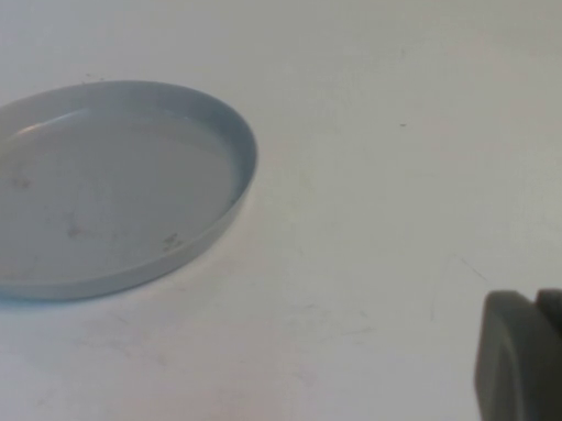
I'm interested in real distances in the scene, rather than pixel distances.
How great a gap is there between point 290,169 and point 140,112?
104mm

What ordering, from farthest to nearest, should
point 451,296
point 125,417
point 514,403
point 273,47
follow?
1. point 273,47
2. point 451,296
3. point 125,417
4. point 514,403

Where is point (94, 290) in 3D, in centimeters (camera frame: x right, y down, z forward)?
(-8.5, 3.7, 30.5)

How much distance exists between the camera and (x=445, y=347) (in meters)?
0.279

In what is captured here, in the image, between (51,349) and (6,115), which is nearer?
(51,349)

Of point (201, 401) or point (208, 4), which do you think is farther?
point (208, 4)

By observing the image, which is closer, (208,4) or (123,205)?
(123,205)

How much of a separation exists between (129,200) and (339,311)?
0.131 m

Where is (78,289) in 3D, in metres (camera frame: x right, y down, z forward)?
(-0.092, 0.036, 0.303)

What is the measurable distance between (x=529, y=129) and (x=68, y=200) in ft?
0.877

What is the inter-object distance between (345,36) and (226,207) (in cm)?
21.5

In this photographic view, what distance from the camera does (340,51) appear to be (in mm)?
483

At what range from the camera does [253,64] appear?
47.2cm

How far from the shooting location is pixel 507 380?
10.0cm

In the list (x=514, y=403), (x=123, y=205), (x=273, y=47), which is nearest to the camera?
(x=514, y=403)

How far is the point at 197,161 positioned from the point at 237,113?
0.037 metres

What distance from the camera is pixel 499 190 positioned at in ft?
1.170

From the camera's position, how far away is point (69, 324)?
29.9cm

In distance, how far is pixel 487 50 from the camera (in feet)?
1.563

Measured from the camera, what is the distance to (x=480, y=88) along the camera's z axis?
1.431 feet

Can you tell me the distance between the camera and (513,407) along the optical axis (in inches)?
3.73

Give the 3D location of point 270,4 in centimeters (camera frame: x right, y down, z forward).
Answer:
(-0.9, -16.7, 54.6)

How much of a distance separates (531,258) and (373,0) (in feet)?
0.992
